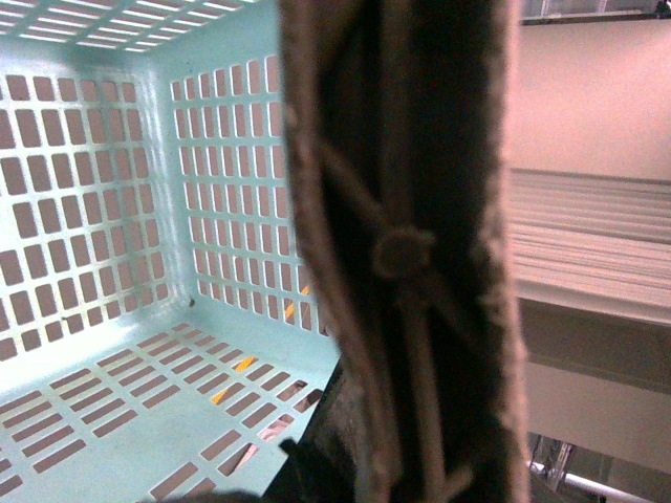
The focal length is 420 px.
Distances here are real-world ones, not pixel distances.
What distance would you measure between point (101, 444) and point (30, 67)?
219 mm

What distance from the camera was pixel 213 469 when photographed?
218 millimetres

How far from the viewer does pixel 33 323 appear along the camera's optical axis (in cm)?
26.8

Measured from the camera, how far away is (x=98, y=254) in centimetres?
29.0

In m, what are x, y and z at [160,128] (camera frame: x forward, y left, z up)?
(0.300, 0.126, 0.093)

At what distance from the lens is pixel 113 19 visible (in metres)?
0.22

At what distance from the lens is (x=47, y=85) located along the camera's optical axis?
247 mm

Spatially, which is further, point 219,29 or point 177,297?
point 177,297

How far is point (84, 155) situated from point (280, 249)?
0.463ft

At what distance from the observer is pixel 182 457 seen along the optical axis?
8.87 inches

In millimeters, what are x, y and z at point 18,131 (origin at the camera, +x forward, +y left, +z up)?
(240, 184, 73)

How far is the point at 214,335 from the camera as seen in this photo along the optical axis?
32.4 centimetres

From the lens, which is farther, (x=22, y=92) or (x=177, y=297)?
(x=177, y=297)

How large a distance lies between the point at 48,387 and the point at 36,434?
0.130ft

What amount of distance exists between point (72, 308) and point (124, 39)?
0.586 ft

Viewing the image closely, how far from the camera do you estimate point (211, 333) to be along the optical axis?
32.7 centimetres

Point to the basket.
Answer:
(165, 190)
